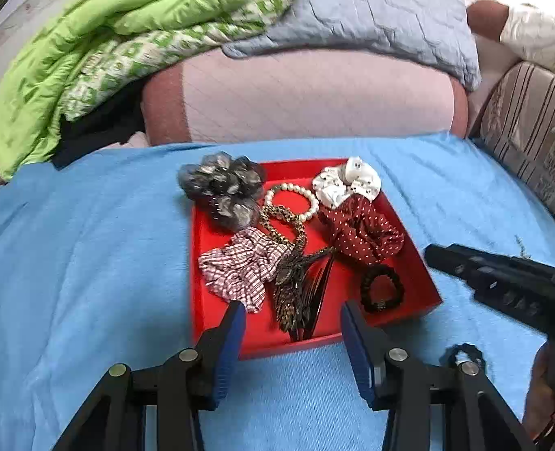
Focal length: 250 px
(1) Camera-to-spot at pixel (x=264, y=244) range? Measure in centimetres. Digits only.
Solution: 25.0
(2) How far does the camera sit from the spot at pixel (x=111, y=365)? Measure in centimetres. Digits only.
Solution: 17.5
(3) Find the distance between the spot at pixel (x=247, y=281) and the camera. Measure in centimetres. Digits only.
Solution: 22.2
(4) closer one? the spot at pixel (x=379, y=58) / the spot at pixel (x=377, y=230)
Solution: spot at pixel (x=377, y=230)
(5) What's the camera depth reading for the spot at pixel (x=374, y=114)? Measure in centimetres. Digits only.
Solution: 46.6
